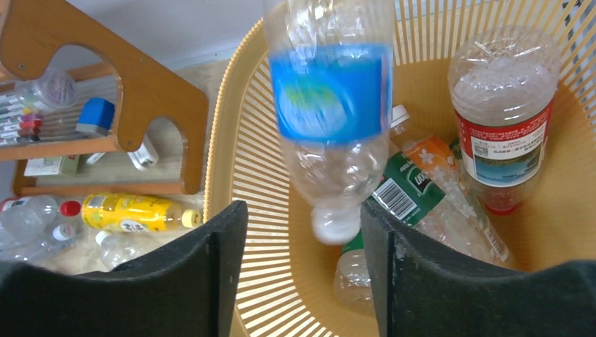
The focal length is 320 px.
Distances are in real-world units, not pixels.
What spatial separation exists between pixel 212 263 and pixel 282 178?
0.459ft

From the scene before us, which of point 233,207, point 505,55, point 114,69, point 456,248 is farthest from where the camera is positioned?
point 114,69

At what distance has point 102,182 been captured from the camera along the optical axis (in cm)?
65.5

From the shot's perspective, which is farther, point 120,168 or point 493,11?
point 120,168

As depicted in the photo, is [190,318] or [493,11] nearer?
[190,318]

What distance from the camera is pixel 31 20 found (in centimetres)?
33.2

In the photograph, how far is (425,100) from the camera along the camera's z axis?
0.295 m

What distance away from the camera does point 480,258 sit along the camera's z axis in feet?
0.841

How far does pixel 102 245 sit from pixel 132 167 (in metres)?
0.156

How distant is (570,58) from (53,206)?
814 mm

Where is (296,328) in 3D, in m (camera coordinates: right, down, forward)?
(-0.001, 0.106, 0.207)

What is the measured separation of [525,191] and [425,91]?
0.129 metres

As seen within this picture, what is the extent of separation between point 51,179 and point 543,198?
0.883 meters

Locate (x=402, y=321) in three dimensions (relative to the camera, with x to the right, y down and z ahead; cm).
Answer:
(2.8, 4.1, 8.4)

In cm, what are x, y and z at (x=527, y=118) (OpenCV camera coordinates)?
(14.8, -3.3, 19.8)

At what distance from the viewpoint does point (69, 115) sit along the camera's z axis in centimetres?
48.9

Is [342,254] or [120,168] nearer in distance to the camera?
[342,254]

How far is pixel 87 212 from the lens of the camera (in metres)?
0.557

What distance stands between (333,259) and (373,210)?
15.9 cm

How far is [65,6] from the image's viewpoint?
36.5 centimetres

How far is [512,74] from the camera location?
192mm

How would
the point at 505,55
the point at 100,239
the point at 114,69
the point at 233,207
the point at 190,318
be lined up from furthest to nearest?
the point at 100,239 > the point at 114,69 > the point at 505,55 > the point at 233,207 > the point at 190,318

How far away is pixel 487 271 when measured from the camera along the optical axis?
66mm
